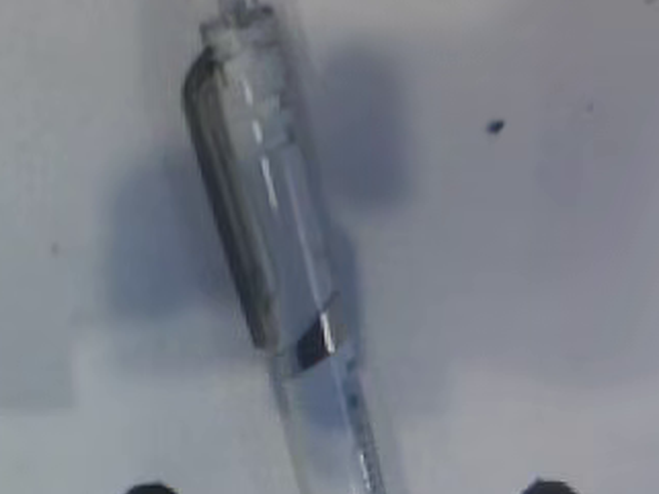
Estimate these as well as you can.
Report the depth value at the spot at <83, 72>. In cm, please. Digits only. 14.5
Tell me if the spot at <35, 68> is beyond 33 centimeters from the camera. no
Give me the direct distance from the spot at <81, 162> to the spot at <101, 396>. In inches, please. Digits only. 1.4
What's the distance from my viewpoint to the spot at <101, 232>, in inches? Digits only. 5.9
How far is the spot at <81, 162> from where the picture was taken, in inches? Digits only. 5.8
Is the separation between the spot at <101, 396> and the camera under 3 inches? no
